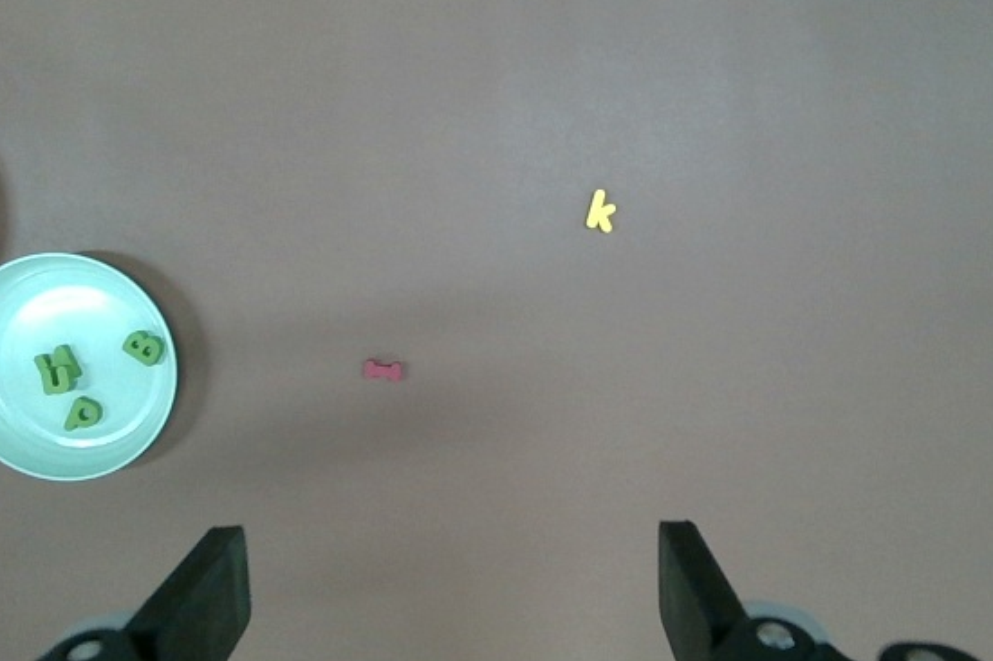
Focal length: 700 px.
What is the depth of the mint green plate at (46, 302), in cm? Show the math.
True span ≈ 19.8 cm
Edge pixels: (60, 253), (60, 479)
Span in pixels = 479 − 253 = 226 px
Distance = focal length × true span ÷ span in pixels = 700 × 19.8 ÷ 226 = 61.3 cm
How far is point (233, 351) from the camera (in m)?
0.619
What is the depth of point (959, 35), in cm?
59.2
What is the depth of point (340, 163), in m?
0.603
